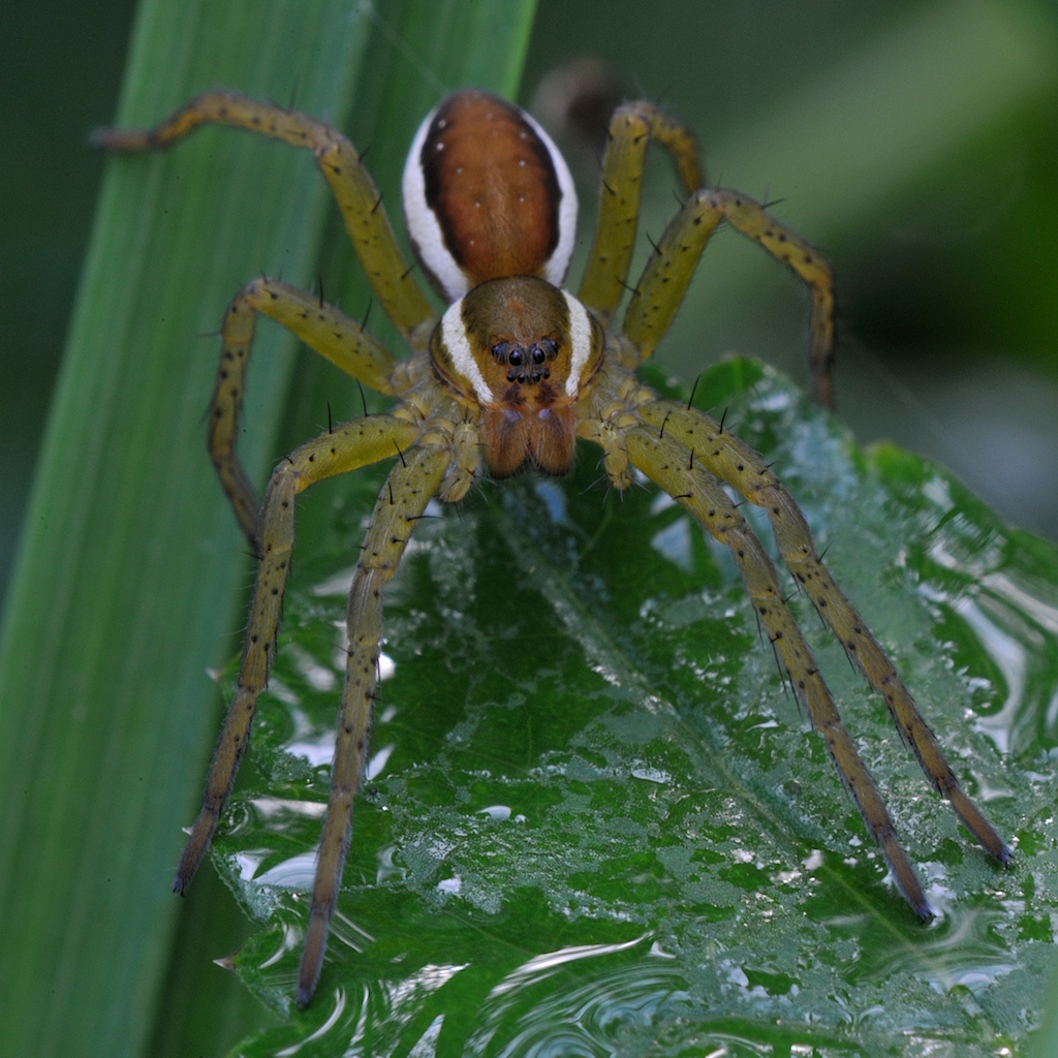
For a two-finger grasp, how wide is the spider at x=515, y=413 in centimeters? Answer in a sentence.
I'd estimate 3.7 centimeters.
Give the depth of the spider at x=515, y=413 relative to the camera. Report lengths in centimeters. Tell me briefly.
Estimated at 6.8 centimeters.
